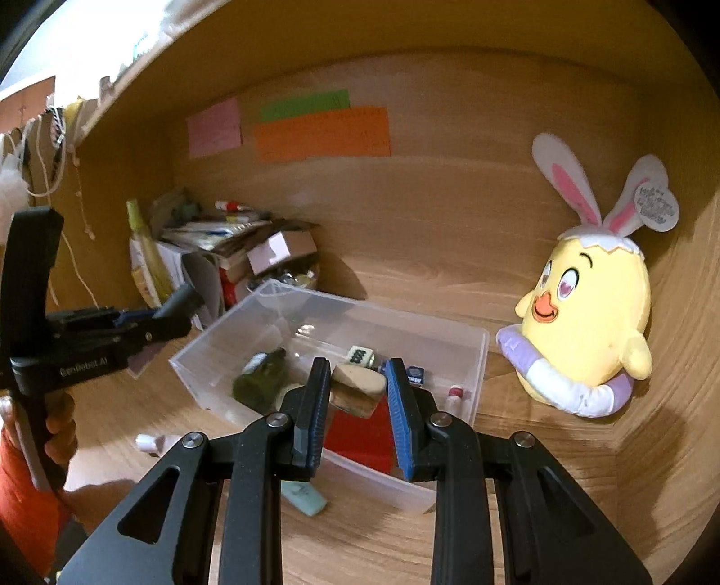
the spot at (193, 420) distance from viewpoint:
24.9 centimeters
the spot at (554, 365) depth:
18.3 centimeters
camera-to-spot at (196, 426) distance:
24.3 centimeters
